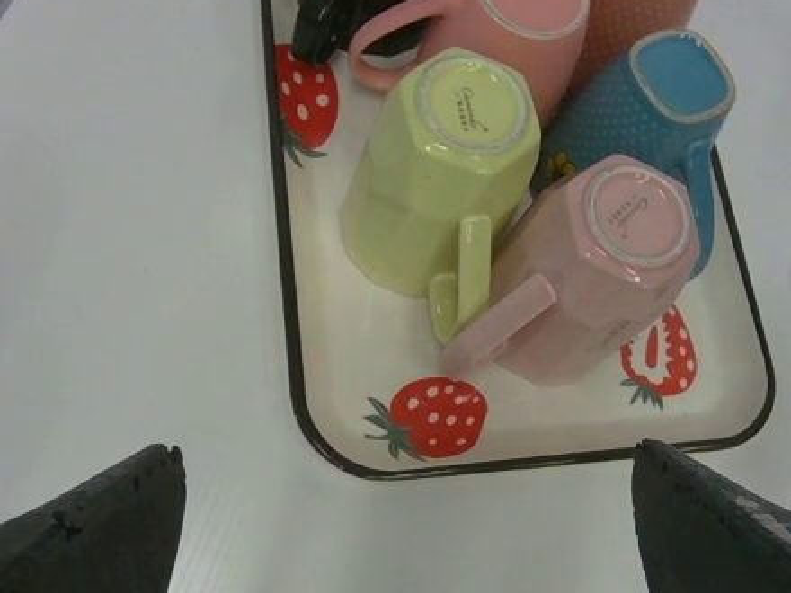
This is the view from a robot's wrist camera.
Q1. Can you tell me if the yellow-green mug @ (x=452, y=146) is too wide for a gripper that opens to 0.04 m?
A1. yes

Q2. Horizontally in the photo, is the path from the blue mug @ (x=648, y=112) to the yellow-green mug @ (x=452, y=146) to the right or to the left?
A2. left

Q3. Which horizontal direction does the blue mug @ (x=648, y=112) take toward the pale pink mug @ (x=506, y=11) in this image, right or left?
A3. left

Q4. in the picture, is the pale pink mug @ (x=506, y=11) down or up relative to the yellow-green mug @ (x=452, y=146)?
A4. up

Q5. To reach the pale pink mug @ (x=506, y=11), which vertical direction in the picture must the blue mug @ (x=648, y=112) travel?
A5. up

